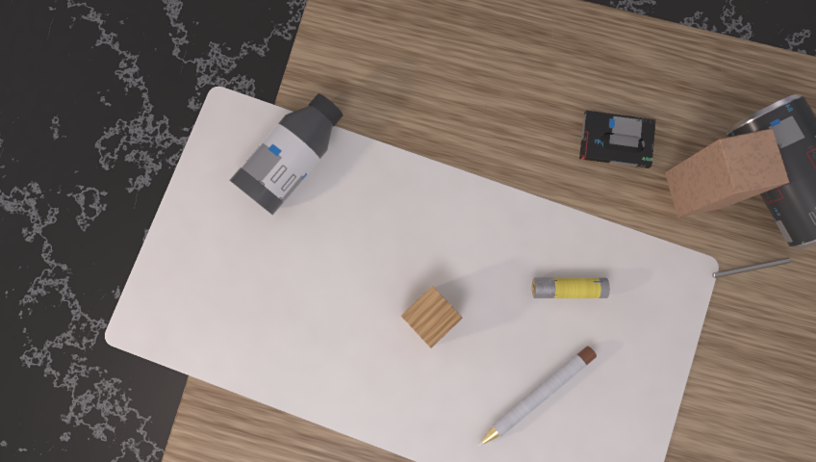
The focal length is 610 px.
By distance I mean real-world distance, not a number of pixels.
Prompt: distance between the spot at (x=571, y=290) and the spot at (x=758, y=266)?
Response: 0.175 m

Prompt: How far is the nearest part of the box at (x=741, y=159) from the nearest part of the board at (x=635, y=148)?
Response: 0.015 m

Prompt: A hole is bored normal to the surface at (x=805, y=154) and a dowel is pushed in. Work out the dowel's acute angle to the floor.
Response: 77°

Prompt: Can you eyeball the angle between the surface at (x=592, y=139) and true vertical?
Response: 90°

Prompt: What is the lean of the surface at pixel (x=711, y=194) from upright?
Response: 0°

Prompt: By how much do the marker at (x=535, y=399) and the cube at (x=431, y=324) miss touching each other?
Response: 0.085 m

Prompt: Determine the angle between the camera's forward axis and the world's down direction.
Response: 9°

